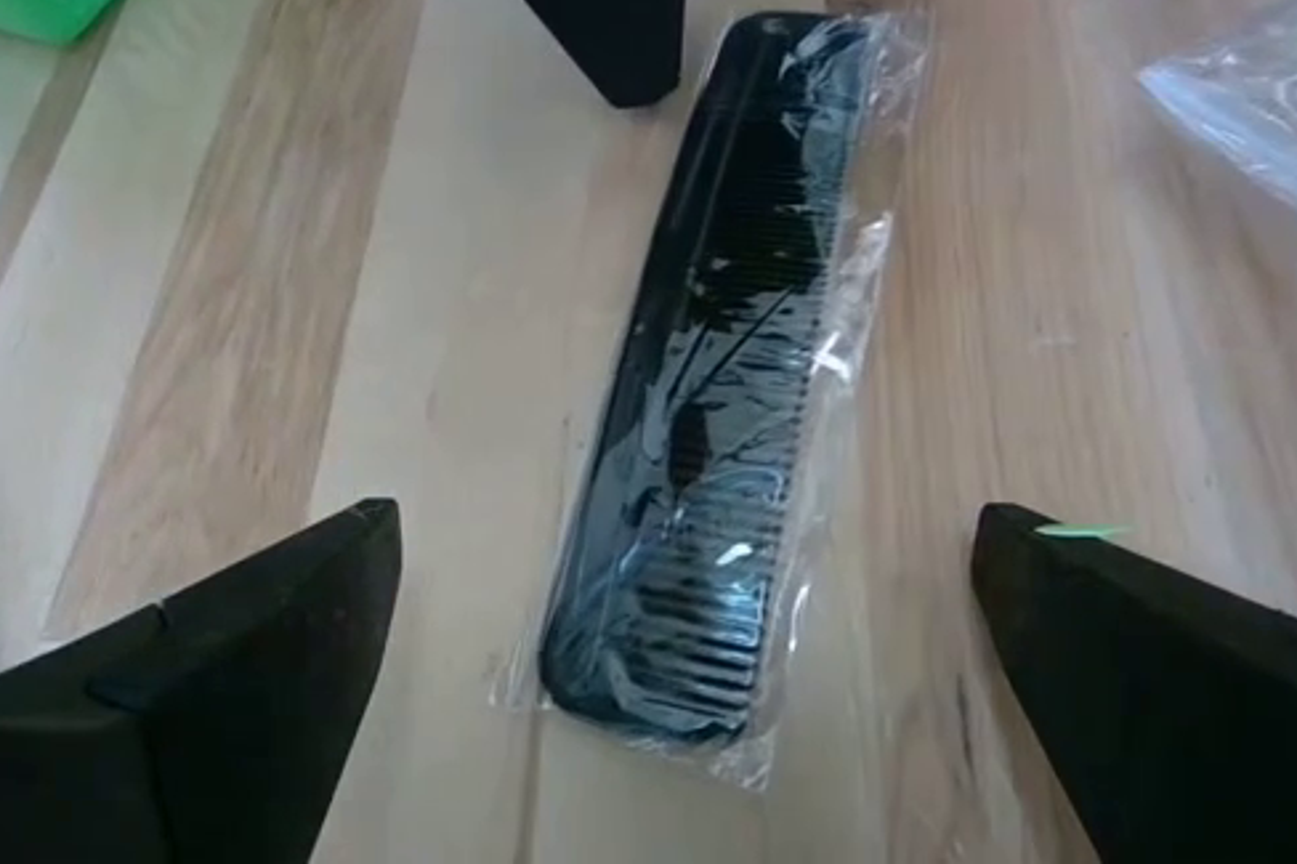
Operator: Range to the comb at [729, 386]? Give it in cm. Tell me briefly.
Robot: The distance from the camera to the comb at [729, 386] is 13 cm.
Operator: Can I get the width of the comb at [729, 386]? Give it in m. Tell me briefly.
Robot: The comb at [729, 386] has a width of 0.04 m.
